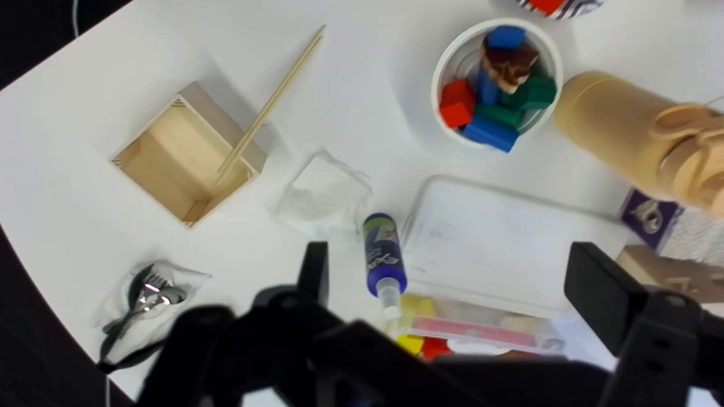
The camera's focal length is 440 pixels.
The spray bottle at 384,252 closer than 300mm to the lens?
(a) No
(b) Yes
a
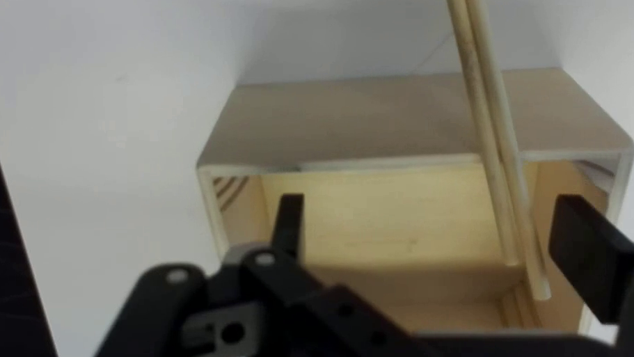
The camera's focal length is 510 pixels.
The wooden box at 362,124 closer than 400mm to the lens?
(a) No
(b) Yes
b
